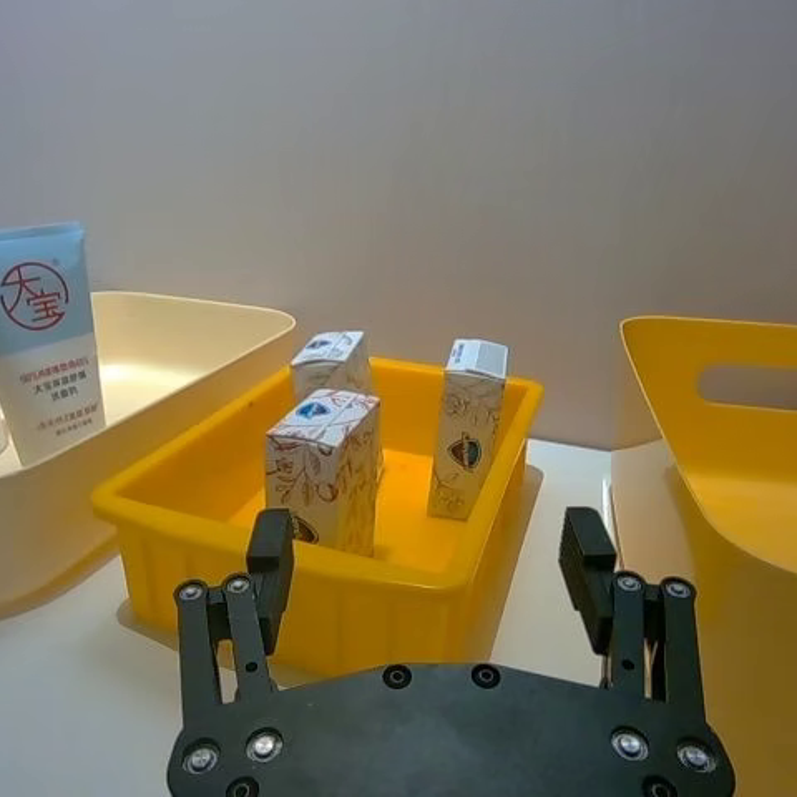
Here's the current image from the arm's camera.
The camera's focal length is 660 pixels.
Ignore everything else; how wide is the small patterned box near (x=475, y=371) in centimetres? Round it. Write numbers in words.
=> Three centimetres.
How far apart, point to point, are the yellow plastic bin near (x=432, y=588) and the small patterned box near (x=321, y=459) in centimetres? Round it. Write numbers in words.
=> Eight centimetres.
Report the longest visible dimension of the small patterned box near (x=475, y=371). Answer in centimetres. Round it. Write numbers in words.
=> Eleven centimetres.
